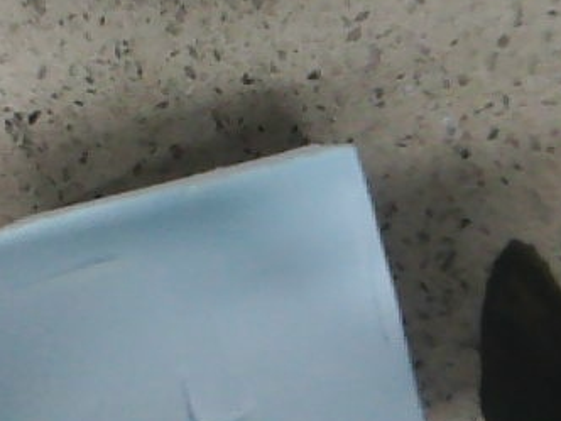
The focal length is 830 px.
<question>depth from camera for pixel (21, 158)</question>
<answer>17.0 cm.</answer>
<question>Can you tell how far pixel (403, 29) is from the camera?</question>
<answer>17.3 cm.</answer>
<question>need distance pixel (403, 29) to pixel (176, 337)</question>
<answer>9.0 cm.</answer>
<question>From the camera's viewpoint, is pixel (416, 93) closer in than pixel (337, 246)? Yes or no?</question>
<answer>No.</answer>
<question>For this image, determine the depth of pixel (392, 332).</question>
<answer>11.6 cm.</answer>
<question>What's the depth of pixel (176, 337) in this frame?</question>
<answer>11.4 cm.</answer>
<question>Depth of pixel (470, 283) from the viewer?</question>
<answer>17.7 cm.</answer>
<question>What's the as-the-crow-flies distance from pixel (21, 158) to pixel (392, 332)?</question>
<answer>9.2 cm.</answer>
